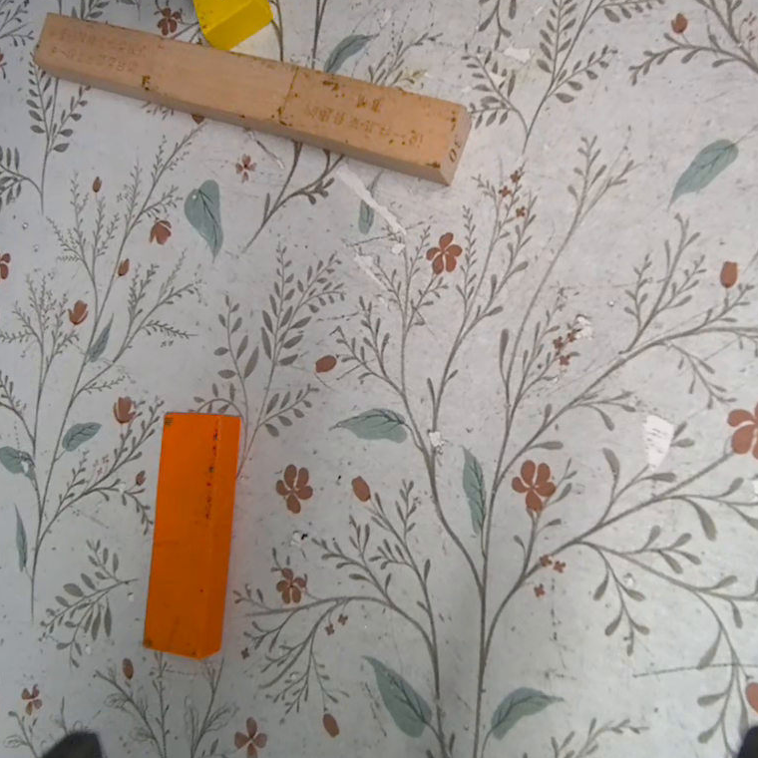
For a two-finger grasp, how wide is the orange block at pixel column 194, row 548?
3.2 centimeters
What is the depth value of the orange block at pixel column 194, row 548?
26.3 centimeters
